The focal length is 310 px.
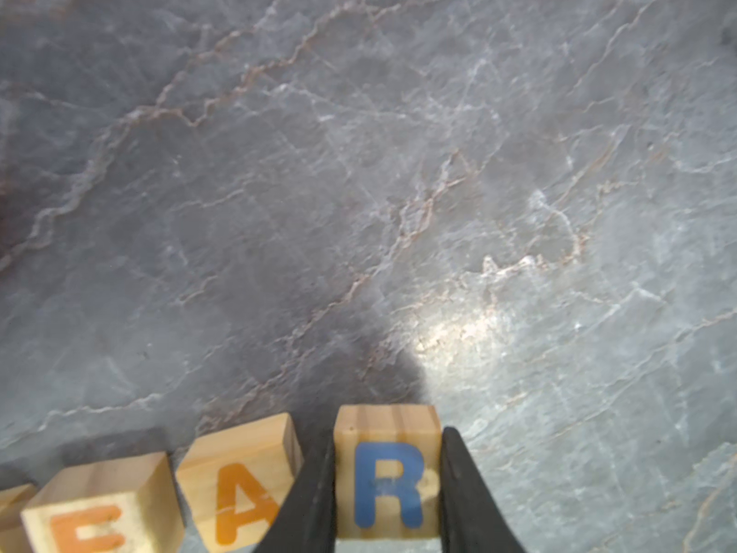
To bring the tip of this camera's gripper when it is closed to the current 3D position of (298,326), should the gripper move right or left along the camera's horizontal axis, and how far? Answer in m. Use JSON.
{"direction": "left", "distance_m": 0.024}

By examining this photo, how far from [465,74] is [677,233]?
0.09m

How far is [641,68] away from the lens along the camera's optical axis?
0.09 m

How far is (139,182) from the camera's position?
0.274ft

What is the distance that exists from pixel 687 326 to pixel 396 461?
12.2cm

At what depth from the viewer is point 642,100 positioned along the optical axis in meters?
0.10

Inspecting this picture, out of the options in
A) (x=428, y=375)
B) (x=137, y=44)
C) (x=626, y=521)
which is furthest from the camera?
(x=626, y=521)

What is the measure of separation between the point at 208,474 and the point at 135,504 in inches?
0.82

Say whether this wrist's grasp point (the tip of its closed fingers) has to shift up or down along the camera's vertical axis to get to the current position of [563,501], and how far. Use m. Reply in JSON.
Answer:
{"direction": "down", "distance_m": 0.036}

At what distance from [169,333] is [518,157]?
116mm

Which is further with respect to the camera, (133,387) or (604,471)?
(604,471)

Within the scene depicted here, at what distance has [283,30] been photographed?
8.0 centimetres

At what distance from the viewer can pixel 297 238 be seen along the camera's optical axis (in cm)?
9.1

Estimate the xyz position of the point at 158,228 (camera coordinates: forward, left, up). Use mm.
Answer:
(86, 57, 12)

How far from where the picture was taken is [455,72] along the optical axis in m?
0.09

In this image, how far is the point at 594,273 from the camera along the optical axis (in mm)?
105

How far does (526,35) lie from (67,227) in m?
0.14

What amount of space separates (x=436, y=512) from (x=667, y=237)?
116mm

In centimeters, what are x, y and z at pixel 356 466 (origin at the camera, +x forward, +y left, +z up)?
(8.4, 0.3, -4.8)

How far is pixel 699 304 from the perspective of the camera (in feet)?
0.37

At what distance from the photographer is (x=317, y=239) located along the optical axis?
9.2 centimetres

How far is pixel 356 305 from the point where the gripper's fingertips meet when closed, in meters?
0.04

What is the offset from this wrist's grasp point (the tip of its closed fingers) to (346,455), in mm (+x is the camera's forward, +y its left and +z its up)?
(-12, 9, 4)

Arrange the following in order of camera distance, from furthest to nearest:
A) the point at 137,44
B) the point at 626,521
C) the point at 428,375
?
the point at 626,521 → the point at 428,375 → the point at 137,44

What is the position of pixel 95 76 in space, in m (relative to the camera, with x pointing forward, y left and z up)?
(0.078, 0.067, 0.046)

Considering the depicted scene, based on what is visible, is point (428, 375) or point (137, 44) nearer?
point (137, 44)
